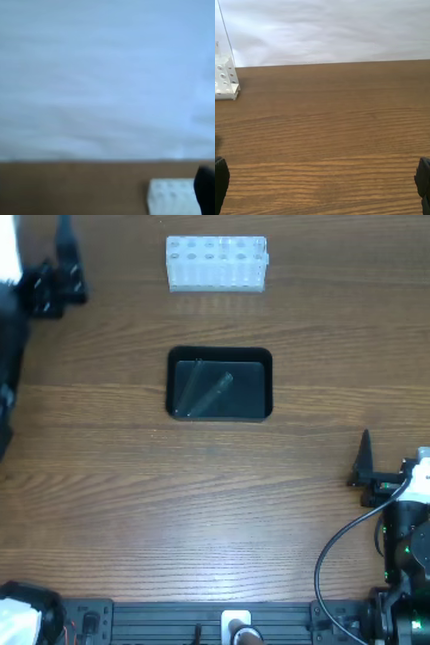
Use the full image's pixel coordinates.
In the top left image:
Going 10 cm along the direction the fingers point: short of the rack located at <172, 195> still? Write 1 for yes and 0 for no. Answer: 1
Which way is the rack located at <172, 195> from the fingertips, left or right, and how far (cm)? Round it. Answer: Maybe 16 cm to the right.
